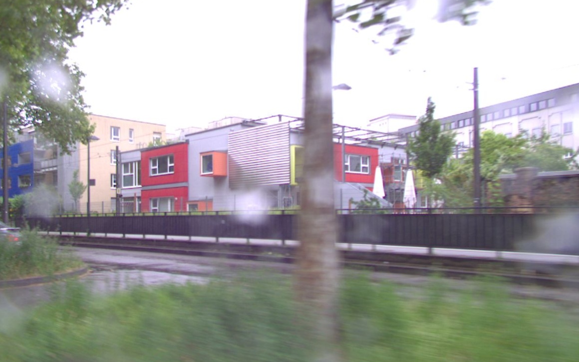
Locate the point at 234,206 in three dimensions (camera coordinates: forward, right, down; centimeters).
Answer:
(3614, -409, 180)

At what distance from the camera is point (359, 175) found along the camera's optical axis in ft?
148

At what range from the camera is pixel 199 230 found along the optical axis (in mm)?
16686

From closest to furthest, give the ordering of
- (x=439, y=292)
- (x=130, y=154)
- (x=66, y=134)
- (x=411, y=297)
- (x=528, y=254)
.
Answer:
(x=439, y=292), (x=528, y=254), (x=411, y=297), (x=66, y=134), (x=130, y=154)

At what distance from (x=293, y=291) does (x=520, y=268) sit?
19.2 feet

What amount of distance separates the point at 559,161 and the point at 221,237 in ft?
56.2

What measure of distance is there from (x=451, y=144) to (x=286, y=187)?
1690 cm

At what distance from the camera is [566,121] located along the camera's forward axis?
7897 cm

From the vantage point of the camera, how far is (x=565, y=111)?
79.1 metres

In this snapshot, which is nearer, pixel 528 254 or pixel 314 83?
pixel 314 83

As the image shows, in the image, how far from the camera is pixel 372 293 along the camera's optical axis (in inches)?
482

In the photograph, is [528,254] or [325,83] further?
[528,254]

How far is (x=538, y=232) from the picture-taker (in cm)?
1010

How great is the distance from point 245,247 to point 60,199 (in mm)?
39938

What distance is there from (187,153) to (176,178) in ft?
7.44

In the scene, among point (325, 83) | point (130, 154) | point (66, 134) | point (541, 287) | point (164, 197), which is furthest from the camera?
point (130, 154)

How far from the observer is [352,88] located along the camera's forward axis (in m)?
3.86

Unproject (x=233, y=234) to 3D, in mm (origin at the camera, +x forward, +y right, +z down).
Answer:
(15664, -1807, 1654)

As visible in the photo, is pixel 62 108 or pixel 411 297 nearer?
pixel 411 297

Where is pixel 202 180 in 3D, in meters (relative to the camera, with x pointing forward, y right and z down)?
(38.88, -6.94, -0.04)

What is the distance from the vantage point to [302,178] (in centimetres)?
3923

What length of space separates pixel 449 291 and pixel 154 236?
1421cm

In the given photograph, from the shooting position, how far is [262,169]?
112 feet
